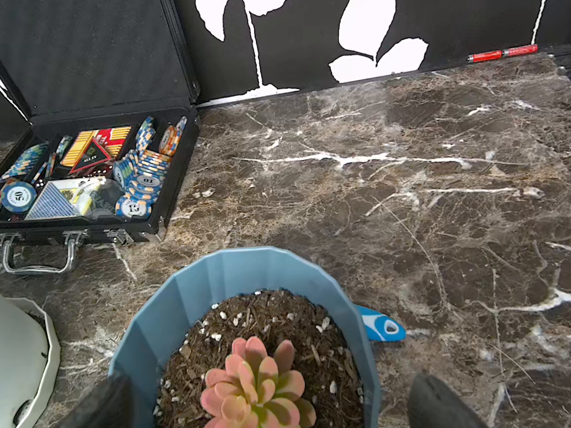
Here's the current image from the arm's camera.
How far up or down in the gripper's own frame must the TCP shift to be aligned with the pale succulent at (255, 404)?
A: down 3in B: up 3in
A
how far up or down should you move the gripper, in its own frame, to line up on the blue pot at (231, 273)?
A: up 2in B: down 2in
B
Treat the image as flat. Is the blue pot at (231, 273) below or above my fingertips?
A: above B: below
A
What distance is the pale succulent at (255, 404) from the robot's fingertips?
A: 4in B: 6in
A
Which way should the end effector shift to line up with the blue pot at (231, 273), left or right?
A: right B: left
B
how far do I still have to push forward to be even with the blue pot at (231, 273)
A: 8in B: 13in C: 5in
C
